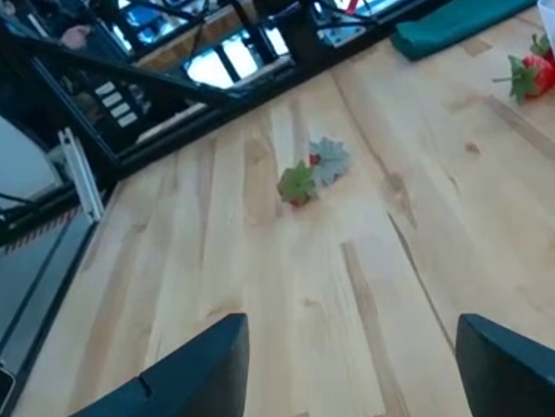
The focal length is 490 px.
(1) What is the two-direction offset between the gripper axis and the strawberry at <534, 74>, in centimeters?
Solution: 16.3cm to the right, then 5.5cm up
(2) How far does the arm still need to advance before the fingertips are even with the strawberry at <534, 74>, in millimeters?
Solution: approx. 324mm
